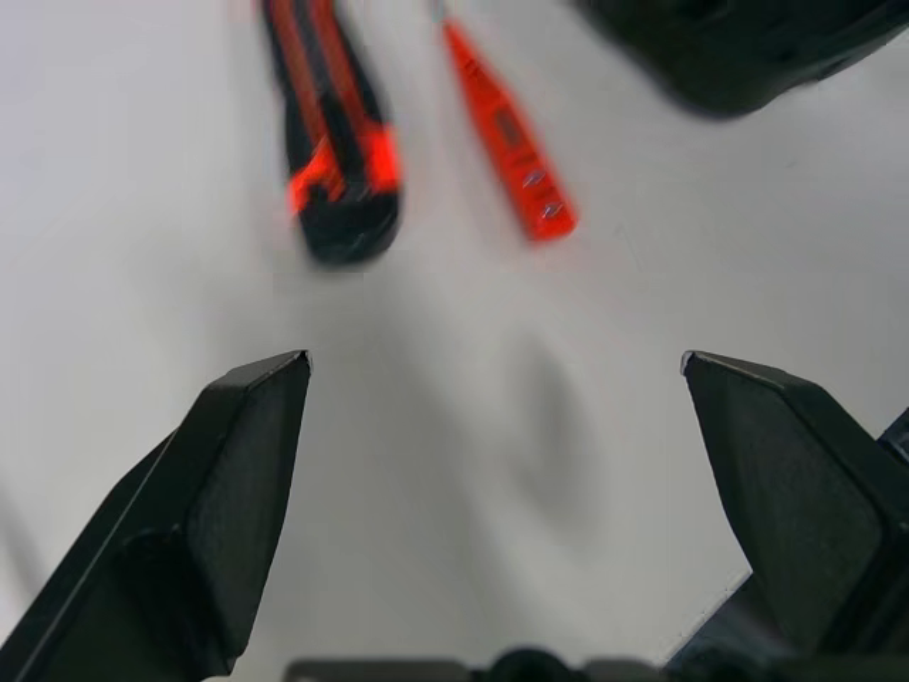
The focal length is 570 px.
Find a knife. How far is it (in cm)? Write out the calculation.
Pixel: (334, 141)
Opposite edges: (286, 135), (384, 120)
Span in the image = sqrt((384 - 286)^2 + (135 - 120)^2) = 99 px
Physical span: about 3.3 cm
Depth = focal length * physical span / span in the image = 570 * 3.3 / 99 = 19.0 cm
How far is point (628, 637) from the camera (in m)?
0.157
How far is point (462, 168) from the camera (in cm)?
19.9
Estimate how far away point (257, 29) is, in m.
0.208
